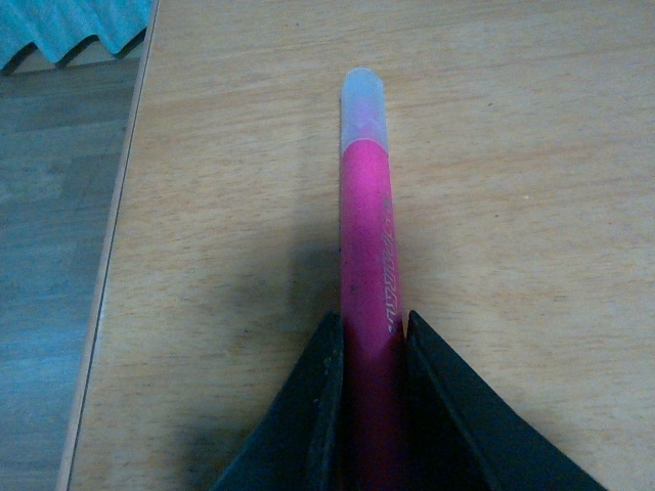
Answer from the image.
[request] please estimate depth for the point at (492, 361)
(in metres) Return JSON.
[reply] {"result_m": 0.104}
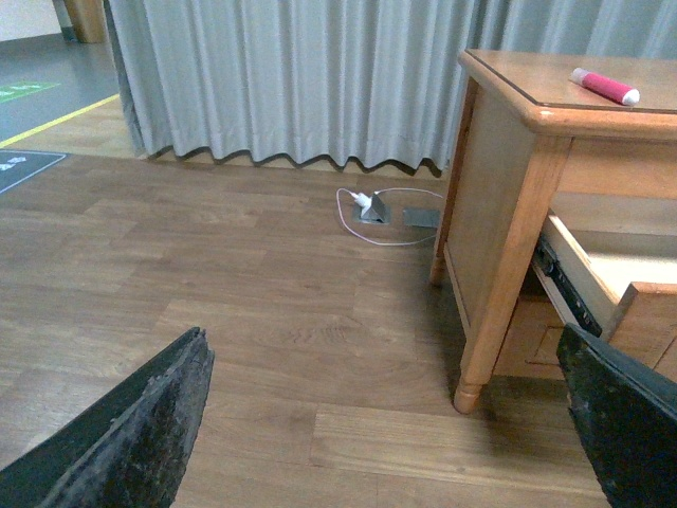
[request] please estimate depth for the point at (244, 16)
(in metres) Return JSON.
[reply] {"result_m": 1.332}
